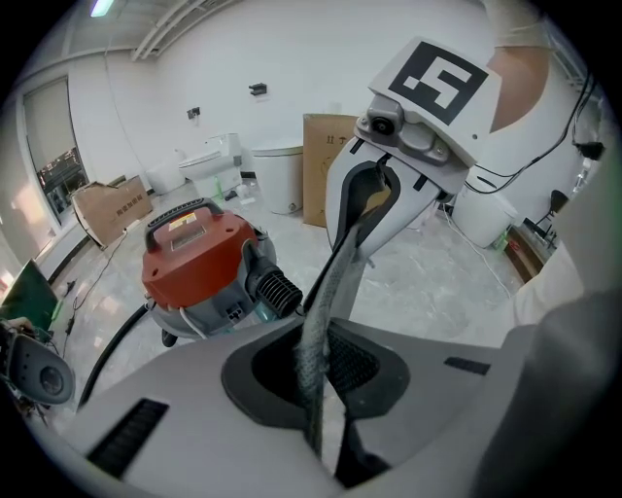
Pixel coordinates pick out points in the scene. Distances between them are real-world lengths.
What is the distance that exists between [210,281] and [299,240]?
724mm

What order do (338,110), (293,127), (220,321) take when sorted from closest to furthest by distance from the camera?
1. (220,321)
2. (338,110)
3. (293,127)

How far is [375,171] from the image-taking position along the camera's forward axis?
0.388 ft

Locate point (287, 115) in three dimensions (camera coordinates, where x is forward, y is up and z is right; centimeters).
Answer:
(123.9, 138.7, -23.8)

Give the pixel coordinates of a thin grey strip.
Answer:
[326, 312]

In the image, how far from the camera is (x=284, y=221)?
103.7cm

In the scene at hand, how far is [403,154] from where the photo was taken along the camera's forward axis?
9.1 cm

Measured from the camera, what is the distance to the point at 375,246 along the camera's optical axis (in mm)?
120

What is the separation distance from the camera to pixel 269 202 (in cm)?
105.1

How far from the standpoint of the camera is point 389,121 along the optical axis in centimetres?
7.4

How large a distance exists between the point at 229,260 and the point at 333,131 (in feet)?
2.364

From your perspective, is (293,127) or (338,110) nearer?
(338,110)

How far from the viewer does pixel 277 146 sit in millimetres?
788

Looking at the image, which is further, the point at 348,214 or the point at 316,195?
the point at 316,195

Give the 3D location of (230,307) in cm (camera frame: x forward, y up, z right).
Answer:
(21.3, -10.1, -12.9)

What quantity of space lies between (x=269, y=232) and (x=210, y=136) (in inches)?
77.09

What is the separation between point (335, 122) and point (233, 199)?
115.9 cm

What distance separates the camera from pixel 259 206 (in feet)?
3.933
